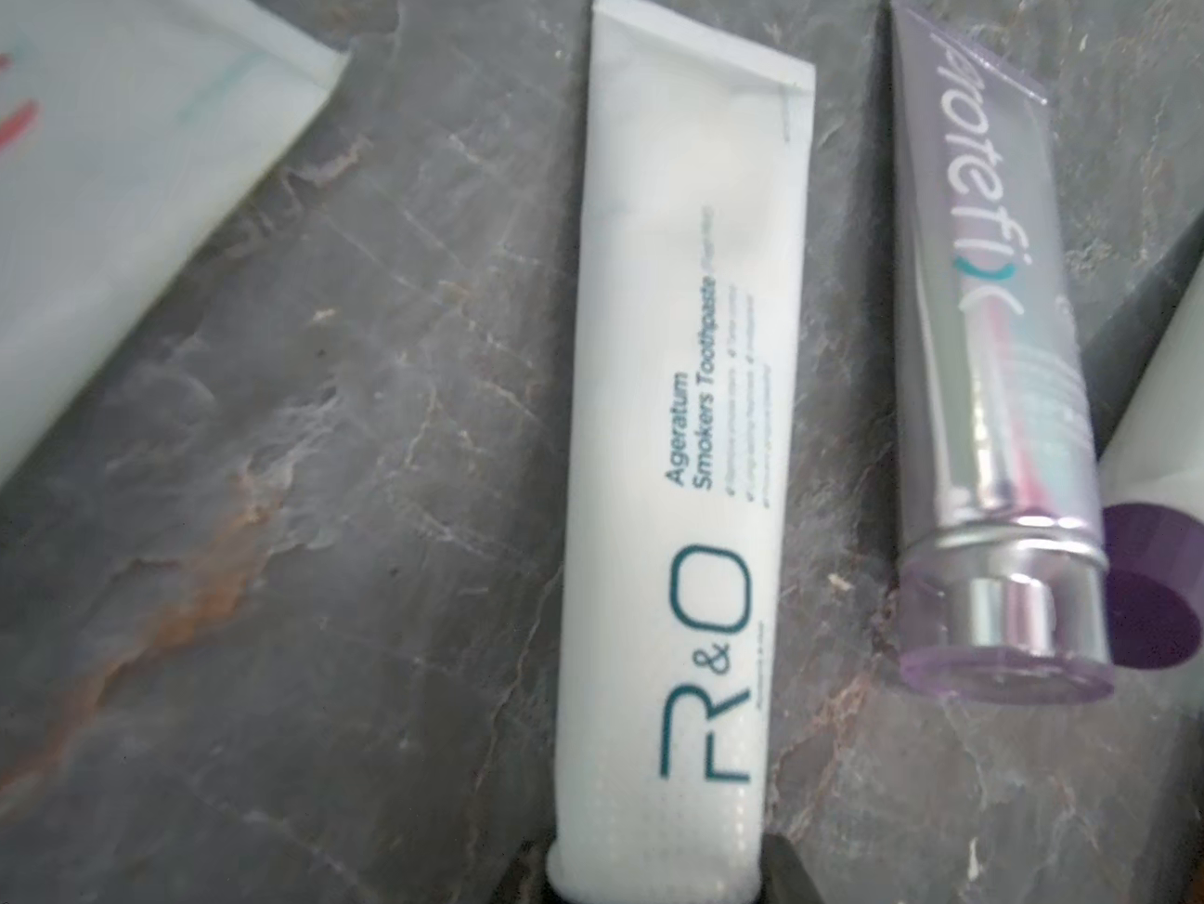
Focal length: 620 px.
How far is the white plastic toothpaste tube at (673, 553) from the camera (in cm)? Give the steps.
True size: about 3.2 cm
Edge pixels: (565, 549), (781, 557)
Size in pixels = sqrt((781 - 565)^2 + (557 - 549)^2) = 216 px
Depth = focal length * true size / size in pixels = 620 * 3.2 / 216 = 9.2 cm
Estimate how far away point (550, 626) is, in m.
0.100
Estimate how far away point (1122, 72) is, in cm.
18.9
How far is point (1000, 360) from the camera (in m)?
0.115
